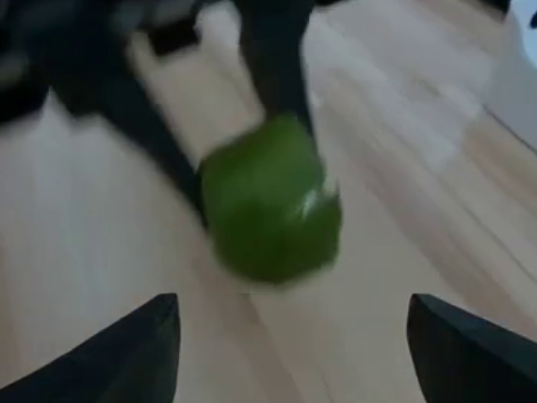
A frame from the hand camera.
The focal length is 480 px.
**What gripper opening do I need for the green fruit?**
1.5 inches

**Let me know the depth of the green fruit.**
5.3 inches

